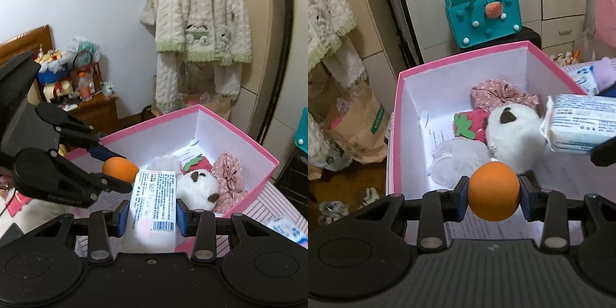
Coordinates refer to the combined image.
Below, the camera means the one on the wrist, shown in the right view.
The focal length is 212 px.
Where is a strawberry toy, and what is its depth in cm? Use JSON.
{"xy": [468, 124], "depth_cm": 28.6}
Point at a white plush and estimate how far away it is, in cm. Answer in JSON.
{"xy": [514, 134], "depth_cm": 23.3}
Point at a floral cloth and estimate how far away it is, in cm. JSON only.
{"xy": [499, 93], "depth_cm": 30.4}
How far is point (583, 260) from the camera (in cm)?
4.6
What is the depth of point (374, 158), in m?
0.909
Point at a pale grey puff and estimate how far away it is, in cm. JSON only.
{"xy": [459, 160], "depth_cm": 22.1}
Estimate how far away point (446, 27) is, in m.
0.875
